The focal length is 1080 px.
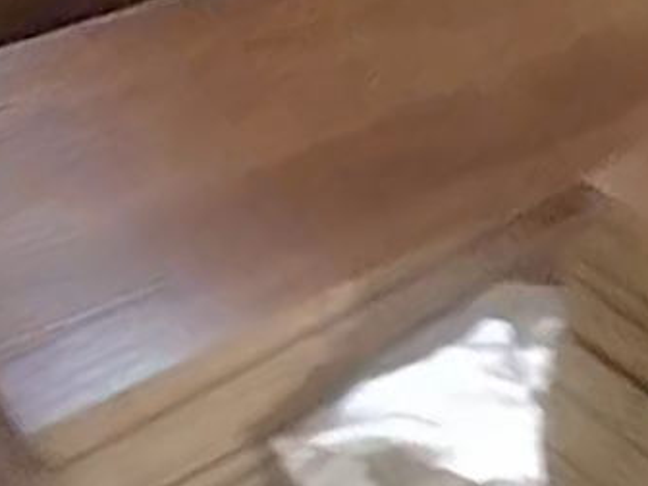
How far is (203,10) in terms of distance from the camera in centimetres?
84.7

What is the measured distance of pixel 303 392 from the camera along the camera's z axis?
27.48 inches

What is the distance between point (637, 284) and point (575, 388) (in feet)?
0.283

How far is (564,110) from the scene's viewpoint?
0.755m

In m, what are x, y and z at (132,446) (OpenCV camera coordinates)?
(-0.109, 0.116, 0.615)

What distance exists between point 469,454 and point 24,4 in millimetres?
736

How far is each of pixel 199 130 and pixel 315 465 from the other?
0.244 metres

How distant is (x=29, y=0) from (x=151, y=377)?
62.1 centimetres

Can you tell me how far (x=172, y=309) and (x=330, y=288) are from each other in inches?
3.66

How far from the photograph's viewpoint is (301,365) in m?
0.668

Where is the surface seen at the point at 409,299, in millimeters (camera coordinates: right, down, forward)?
(56, 37, 694)

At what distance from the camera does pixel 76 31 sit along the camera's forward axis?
82.5cm

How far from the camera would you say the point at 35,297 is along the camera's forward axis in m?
0.625

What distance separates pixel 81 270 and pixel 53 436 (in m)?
0.117

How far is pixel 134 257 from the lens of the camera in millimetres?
649

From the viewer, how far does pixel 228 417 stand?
65.7 cm

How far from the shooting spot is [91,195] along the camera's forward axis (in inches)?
27.23

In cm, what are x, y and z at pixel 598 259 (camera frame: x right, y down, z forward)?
(11.8, 0.7, 45.8)
